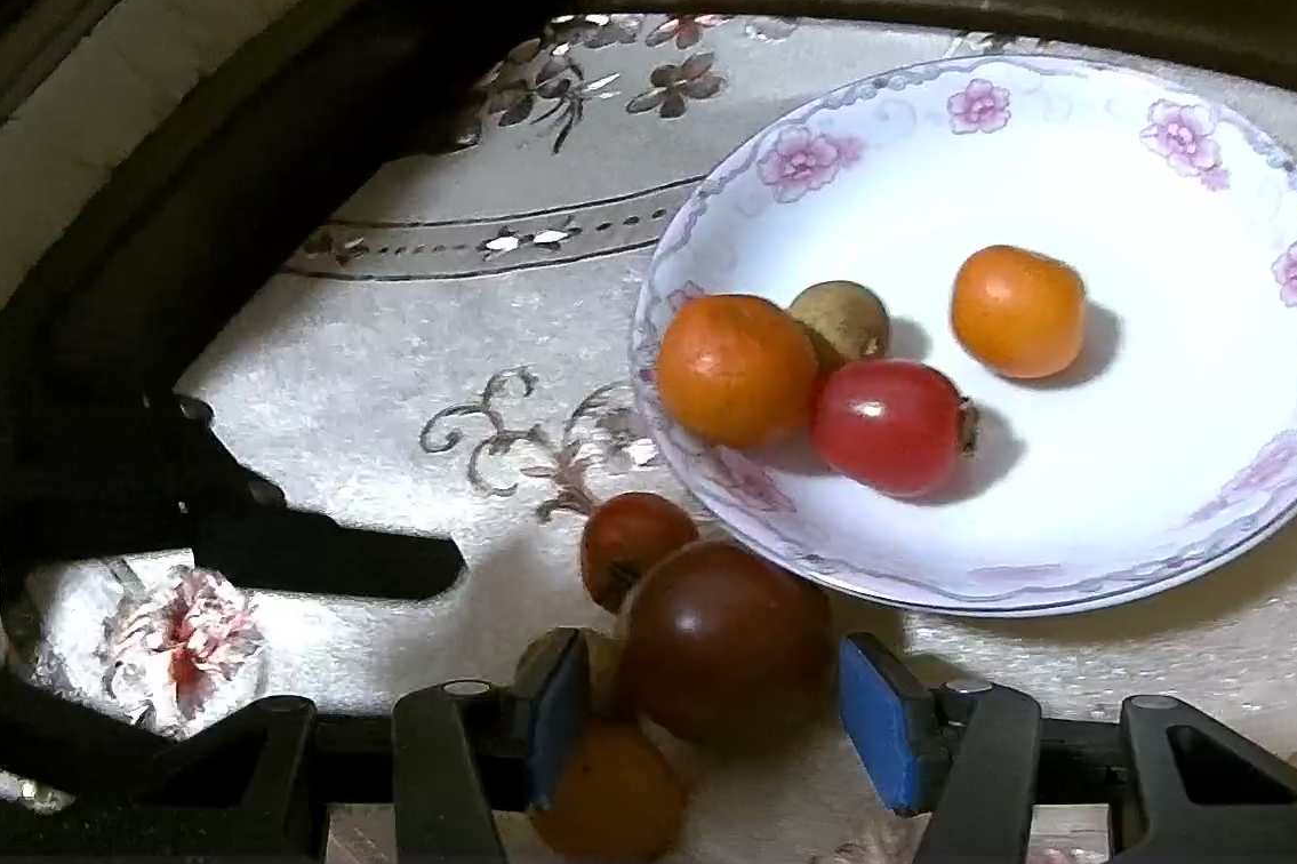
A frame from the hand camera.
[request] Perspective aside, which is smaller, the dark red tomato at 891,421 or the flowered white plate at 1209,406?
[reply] the dark red tomato
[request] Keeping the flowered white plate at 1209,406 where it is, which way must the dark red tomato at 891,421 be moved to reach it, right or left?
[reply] right
